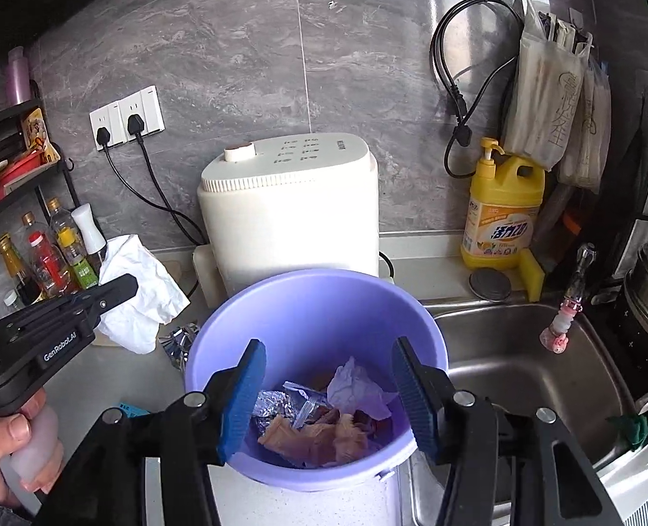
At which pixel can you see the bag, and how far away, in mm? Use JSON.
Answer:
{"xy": [138, 293], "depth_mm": 179}

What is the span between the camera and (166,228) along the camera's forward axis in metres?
0.543

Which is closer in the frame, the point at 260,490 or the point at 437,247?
the point at 260,490

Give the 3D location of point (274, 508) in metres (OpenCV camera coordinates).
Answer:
(-0.051, 0.252, 0.220)

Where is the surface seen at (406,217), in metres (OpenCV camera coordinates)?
(0.149, -0.084, 0.518)

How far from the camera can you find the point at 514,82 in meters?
0.332

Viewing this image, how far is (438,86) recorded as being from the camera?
0.380 m

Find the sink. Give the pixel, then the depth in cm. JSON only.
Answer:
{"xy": [533, 370], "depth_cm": 44.5}

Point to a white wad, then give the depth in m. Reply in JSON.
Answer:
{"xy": [356, 387], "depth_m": 0.270}

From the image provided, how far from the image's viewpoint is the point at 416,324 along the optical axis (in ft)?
0.729

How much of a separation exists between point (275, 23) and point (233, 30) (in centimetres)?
6.6

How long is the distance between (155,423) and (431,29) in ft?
1.727

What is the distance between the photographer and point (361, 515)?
0.210 m

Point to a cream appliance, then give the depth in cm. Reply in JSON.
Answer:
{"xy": [289, 212], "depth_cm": 26.4}

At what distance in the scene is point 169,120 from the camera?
0.416 m

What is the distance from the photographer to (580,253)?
0.338 m

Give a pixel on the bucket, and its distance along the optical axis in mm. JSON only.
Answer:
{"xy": [318, 303], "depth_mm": 285}

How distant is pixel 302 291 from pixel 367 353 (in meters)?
0.097

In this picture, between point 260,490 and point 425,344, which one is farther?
point 260,490

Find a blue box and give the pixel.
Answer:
[133,411]

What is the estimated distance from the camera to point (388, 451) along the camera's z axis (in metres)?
0.134

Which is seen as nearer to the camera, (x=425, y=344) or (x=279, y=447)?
(x=425, y=344)

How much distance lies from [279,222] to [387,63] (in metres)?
0.315
